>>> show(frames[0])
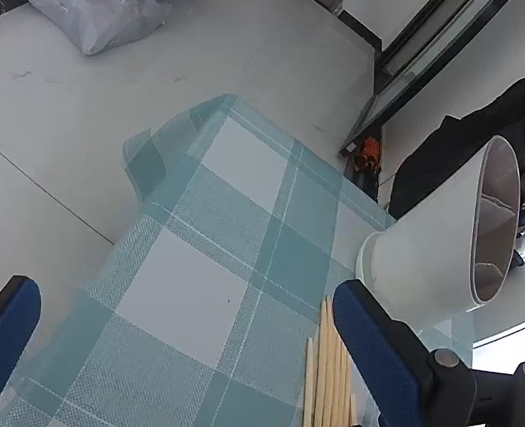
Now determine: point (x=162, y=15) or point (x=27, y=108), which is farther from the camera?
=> I'd go with point (x=162, y=15).
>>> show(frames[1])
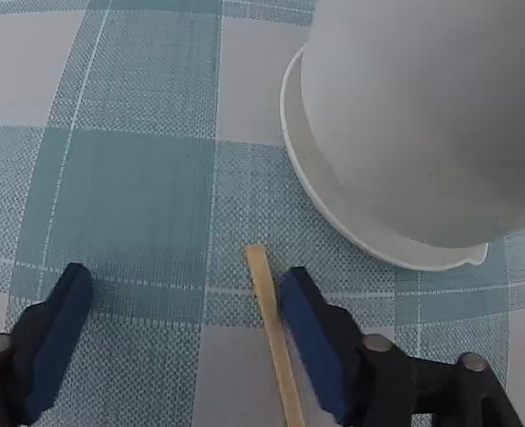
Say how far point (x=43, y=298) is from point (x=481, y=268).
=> approx 0.187 m
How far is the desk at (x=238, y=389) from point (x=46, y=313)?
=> Approximately 0.070 m.
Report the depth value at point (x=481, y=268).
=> Its depth is about 0.148 m.
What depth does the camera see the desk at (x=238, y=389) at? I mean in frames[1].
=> The camera is 0.115 m from the desk at (x=238, y=389).
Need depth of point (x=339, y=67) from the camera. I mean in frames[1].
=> That's 0.092 m.
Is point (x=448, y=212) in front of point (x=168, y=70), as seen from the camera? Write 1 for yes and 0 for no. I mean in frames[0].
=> 1
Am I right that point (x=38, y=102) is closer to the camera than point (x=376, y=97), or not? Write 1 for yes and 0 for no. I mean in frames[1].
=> 0
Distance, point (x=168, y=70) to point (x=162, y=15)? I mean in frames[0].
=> My estimate is 0.215 m.
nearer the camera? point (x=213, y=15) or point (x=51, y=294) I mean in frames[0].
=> That would be point (x=51, y=294).
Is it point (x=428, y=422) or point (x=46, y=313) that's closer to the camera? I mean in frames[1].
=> Going with point (x=46, y=313).
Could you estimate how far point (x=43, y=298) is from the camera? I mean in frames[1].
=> 0.109 m or so.
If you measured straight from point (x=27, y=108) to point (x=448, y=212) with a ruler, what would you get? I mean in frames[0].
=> It comes to 0.806 m.
